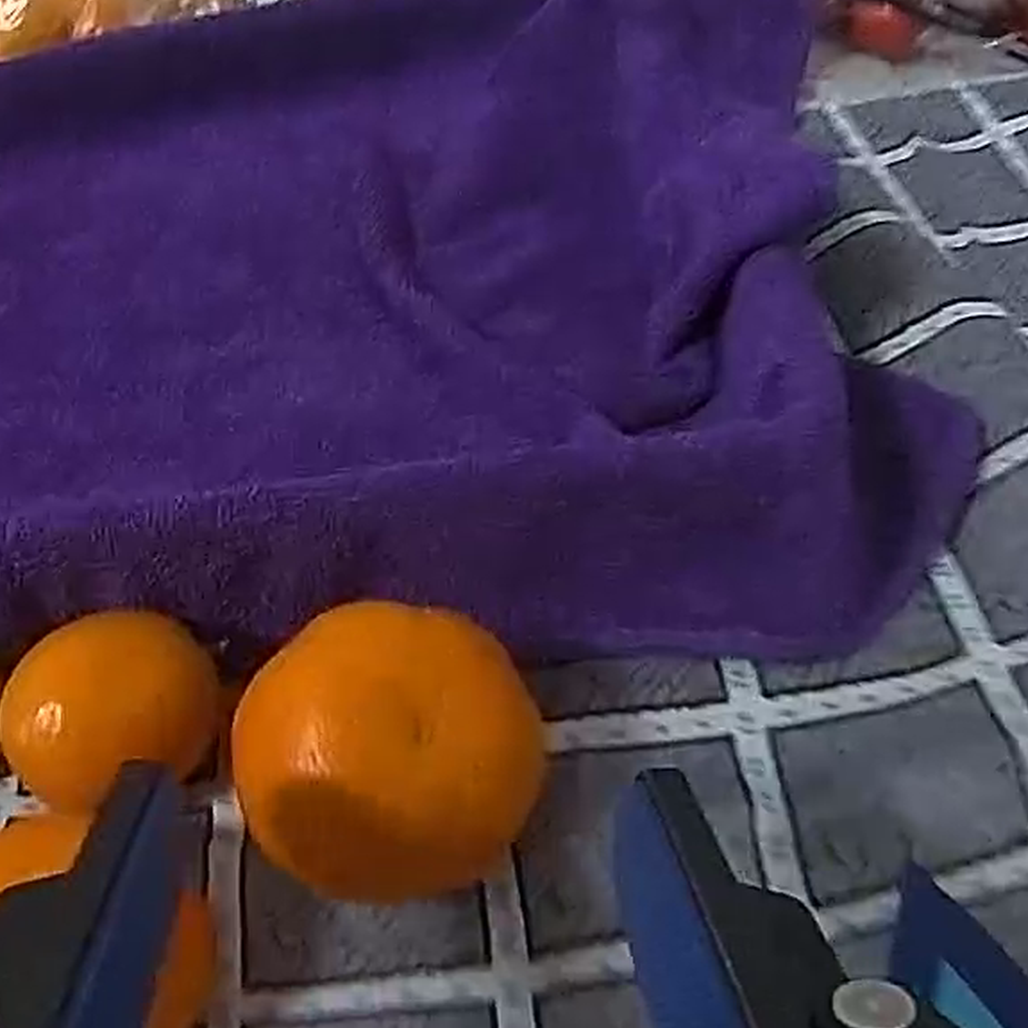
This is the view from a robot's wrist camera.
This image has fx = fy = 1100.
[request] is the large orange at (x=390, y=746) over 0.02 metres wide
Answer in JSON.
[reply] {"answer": true}
